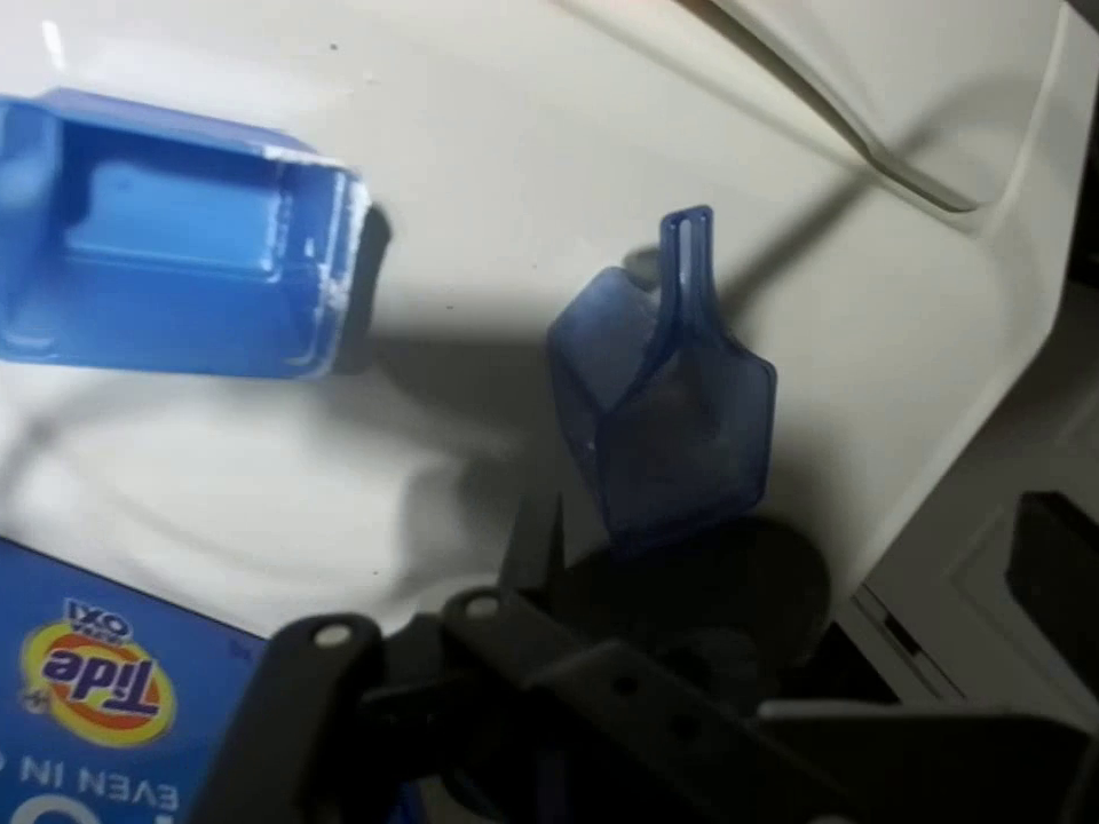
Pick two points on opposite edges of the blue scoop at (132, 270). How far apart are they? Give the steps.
Physical size ≈ 6.7 cm
Edges: (125, 369), (144, 104)
Apparent size = √((144 − 125)² + (369 − 104)²) = 266 px
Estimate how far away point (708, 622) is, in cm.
44.7
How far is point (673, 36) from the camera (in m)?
0.286
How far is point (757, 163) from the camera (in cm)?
32.4
